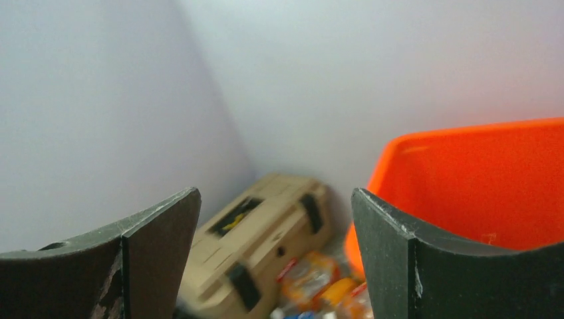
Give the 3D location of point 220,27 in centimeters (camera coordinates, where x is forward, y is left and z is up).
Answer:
(80.0, 18.6, 36.4)

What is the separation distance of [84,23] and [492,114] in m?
0.890

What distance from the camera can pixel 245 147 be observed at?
1.015 m

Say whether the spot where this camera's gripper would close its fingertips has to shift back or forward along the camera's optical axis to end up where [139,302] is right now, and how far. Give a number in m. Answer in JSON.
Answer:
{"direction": "back", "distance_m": 0.061}

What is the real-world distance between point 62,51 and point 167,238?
769mm

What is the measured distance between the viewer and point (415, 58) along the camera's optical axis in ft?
1.708

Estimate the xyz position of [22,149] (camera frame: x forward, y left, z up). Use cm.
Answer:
(60.8, 56.3, 1.9)

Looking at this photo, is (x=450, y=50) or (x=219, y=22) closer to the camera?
(x=450, y=50)

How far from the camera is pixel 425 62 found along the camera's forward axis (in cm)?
51.2

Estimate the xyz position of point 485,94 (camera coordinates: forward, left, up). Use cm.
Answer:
(47.7, -33.1, 10.7)

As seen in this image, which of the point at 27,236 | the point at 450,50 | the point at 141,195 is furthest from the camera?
the point at 141,195

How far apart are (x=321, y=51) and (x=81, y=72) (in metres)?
0.568

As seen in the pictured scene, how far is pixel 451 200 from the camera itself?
49.9cm

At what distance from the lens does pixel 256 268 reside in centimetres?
63.8

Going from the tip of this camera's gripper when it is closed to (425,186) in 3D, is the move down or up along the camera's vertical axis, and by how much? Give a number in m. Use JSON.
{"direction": "down", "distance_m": 0.031}

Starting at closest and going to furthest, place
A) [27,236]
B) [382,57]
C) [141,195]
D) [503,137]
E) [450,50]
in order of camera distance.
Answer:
1. [503,137]
2. [450,50]
3. [382,57]
4. [27,236]
5. [141,195]

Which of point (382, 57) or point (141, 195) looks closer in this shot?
point (382, 57)

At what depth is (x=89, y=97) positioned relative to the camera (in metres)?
0.691

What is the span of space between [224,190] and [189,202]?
85.4 cm

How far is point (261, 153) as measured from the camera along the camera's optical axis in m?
0.977

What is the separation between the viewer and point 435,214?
1.709 ft

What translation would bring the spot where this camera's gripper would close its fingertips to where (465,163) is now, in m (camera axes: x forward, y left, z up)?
(0.315, -0.294, 0.010)

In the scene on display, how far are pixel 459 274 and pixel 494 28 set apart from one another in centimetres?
51.0

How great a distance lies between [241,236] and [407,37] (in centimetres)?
54.3

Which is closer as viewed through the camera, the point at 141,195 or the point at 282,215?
the point at 282,215

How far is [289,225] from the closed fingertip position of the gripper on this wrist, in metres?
0.585

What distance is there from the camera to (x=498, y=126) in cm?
42.7
